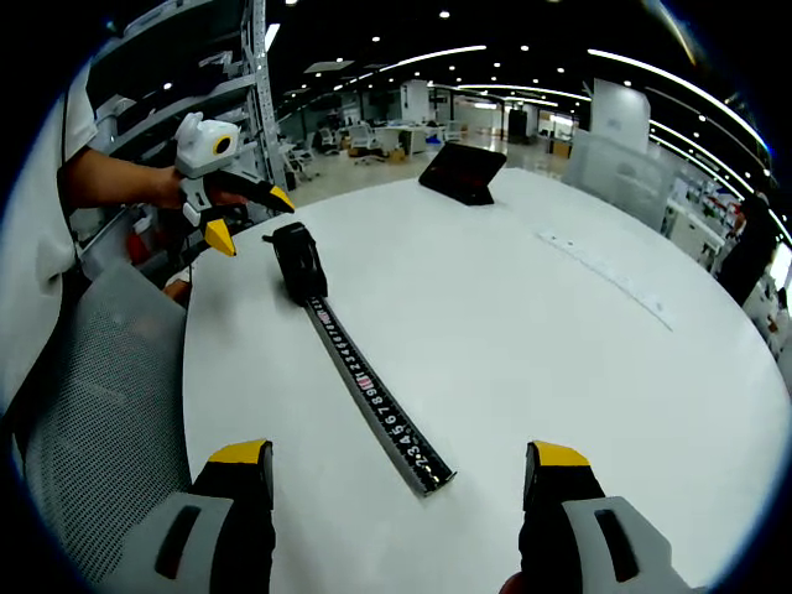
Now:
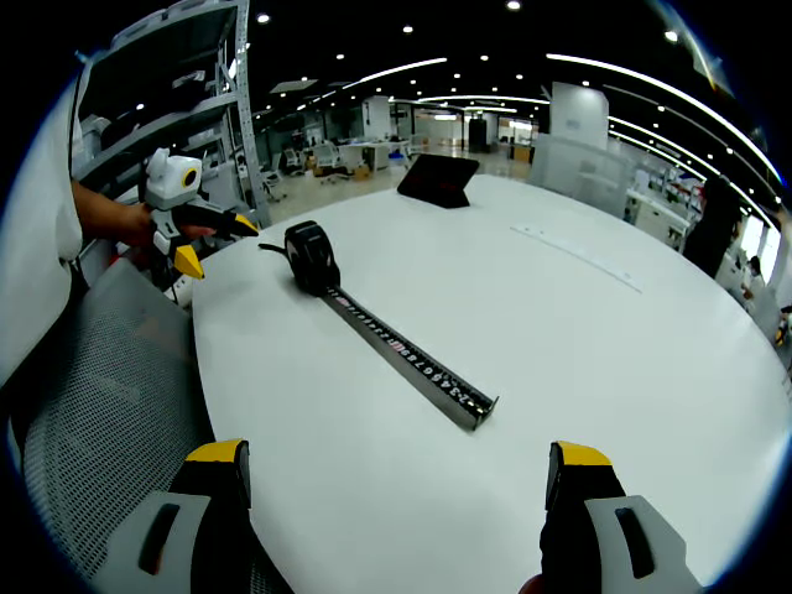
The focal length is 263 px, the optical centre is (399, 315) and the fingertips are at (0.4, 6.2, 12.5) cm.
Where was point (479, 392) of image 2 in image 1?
[439, 457]
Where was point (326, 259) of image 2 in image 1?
[310, 266]
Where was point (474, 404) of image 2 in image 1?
[431, 469]
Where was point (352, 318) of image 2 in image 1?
[327, 339]
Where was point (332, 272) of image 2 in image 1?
[318, 280]
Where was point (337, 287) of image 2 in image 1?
[322, 298]
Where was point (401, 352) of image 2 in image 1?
[367, 391]
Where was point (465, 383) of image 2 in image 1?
[427, 443]
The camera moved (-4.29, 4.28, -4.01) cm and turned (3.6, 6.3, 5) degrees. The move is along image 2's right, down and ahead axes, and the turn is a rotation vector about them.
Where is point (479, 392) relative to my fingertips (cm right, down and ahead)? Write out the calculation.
Match in image 1: (439, 457)
Lens distortion: too large to triangulate
Depth ≈ 19.3 cm
Right of the camera ≈ 6.2 cm
Down from the camera ≈ 6.0 cm
Offset = (right, down, depth) − fingertips = (6.2, 6.0, 19.3) − (0.4, 6.2, 12.5) = (5.8, -0.2, 6.8) cm
If I closed now, would that point be between the fingertips? no
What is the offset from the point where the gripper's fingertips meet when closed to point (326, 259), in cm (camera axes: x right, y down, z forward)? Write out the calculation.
Match in image 1: (310, 266)
Lens distortion: small
Without the rotation = (310, 266) rotated by (-3.6, -6.3, -5) degrees = (274, 291)
Parallax in x = 274 − 326 = -52 px
Pixels from centre = 274 − 399 = -125 px
Depth = (focal length × move right − pixels from centre × move ahead) ÷ parallax = (263 × (-4.29) − (-125) × (-4.01)) ÷ (-52) = (-1128.27 − 501.25) ÷ (-52) = -1629.52 ÷ (-52) = 31.3 cm
Right of the camera ≈ -9.2 cm
Down from the camera ≈ -7.0 cm
Offset = (right, down, depth) − fingertips = (-9.2, -7.0, 31.3) − (0.4, 6.2, 12.5) = (-9.6, -13.2, 18.8) cm
If I closed now, would that point be between the fingertips? no
